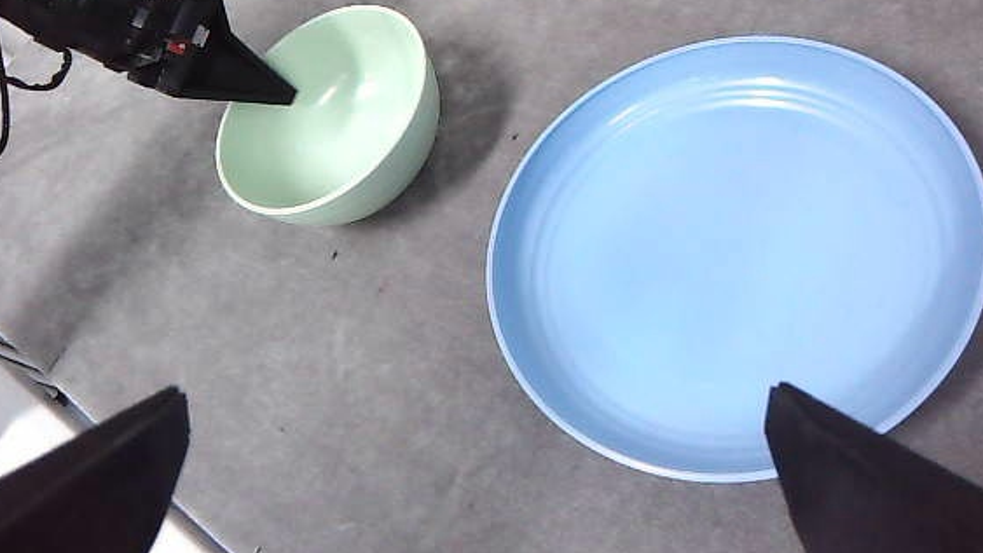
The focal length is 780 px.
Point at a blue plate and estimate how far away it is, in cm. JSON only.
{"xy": [755, 211], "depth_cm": 34.4}
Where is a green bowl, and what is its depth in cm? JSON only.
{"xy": [325, 159], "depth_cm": 46.8}
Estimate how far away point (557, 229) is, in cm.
37.2
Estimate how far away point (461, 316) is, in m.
0.385
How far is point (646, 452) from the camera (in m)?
0.301
